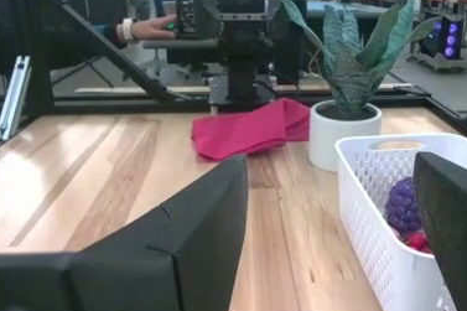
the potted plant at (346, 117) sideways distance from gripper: right 6.0 cm
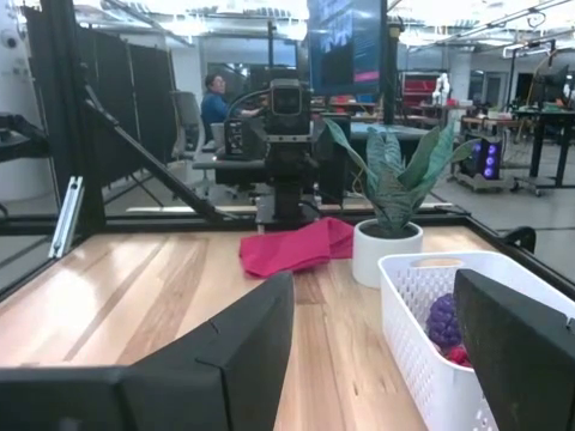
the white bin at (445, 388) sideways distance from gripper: right 6.2 cm
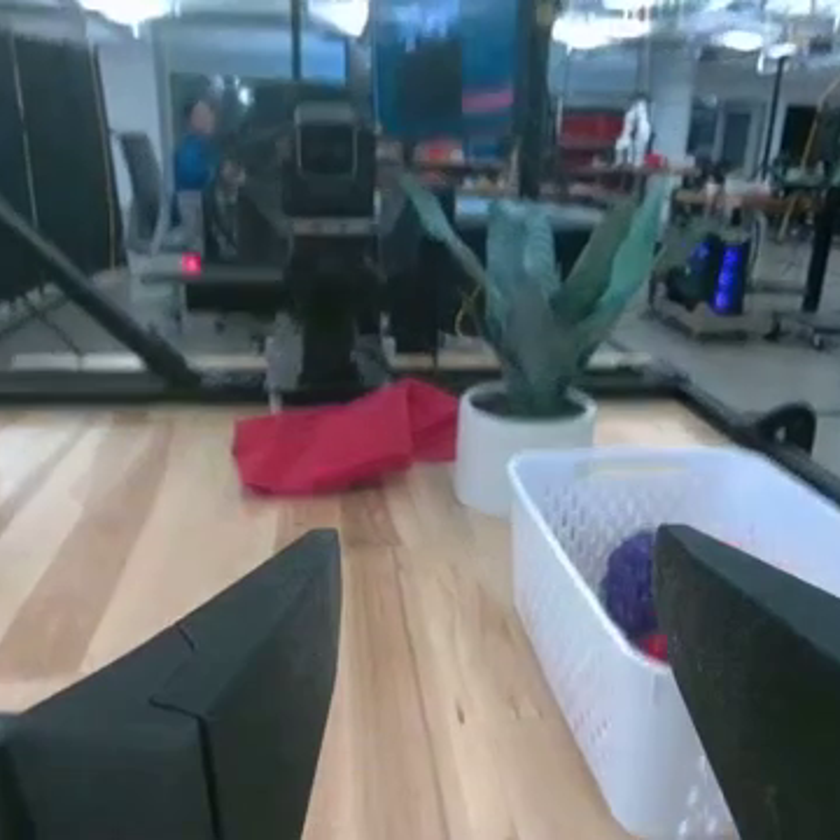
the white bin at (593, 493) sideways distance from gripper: right 8.4 cm
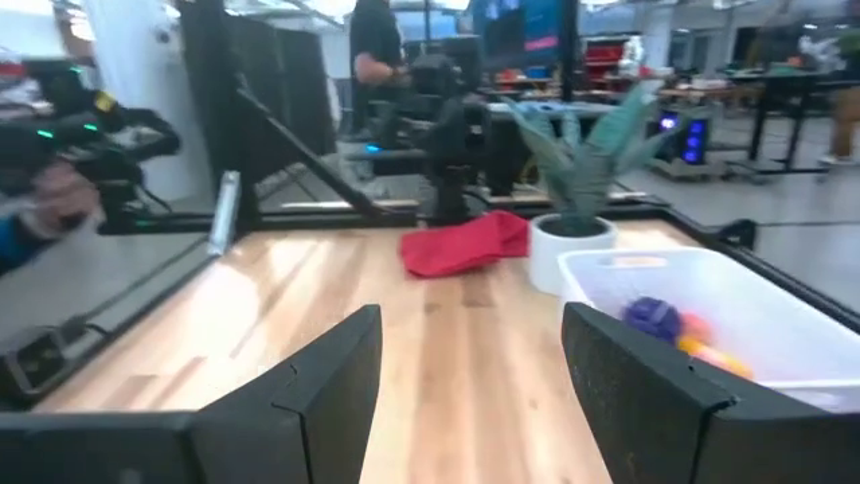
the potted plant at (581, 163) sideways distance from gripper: right 14.3 cm
